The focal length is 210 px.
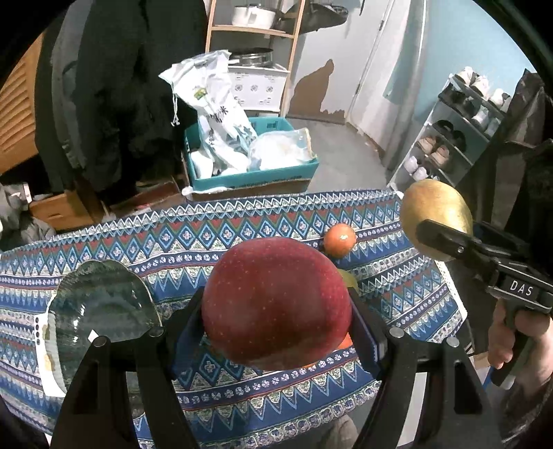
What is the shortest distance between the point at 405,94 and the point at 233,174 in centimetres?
141.1

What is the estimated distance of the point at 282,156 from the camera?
56.4 centimetres

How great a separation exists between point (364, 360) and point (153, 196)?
2.624ft

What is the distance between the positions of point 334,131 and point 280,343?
1.803 meters

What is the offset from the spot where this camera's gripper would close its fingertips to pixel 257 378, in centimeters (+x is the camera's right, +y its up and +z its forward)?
(-2.3, -16.1, 10.6)

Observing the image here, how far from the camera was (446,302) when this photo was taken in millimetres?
352

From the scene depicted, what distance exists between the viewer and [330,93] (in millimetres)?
1434

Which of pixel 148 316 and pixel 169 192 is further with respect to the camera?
pixel 169 192

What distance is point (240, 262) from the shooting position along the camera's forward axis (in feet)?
0.280

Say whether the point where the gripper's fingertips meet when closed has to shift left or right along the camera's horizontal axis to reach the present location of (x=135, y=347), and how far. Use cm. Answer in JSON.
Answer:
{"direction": "left", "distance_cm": 5.2}

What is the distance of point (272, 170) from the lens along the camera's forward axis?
515mm

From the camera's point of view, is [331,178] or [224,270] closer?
[224,270]

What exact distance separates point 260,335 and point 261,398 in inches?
9.20

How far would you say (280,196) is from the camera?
1.404 feet

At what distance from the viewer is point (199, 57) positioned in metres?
0.355

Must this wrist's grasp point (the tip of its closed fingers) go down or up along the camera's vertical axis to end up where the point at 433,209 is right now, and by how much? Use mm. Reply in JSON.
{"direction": "up", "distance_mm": 52}

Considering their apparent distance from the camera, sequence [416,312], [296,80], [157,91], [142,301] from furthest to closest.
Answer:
[296,80]
[157,91]
[416,312]
[142,301]

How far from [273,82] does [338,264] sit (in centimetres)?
61.4

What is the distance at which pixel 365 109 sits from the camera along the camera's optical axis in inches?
58.40

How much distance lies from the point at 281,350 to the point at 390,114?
6.022 feet

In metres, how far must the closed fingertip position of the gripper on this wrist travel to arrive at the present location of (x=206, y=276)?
0.204

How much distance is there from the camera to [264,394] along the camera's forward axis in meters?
0.222

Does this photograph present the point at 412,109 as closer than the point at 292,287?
No

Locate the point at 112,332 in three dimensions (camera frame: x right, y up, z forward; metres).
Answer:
(-0.249, -0.153, 0.227)

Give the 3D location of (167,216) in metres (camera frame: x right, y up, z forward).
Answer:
(-0.188, 0.030, 0.337)

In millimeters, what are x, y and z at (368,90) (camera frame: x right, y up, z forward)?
(785, 1200, 1364)

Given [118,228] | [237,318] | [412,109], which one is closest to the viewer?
[237,318]
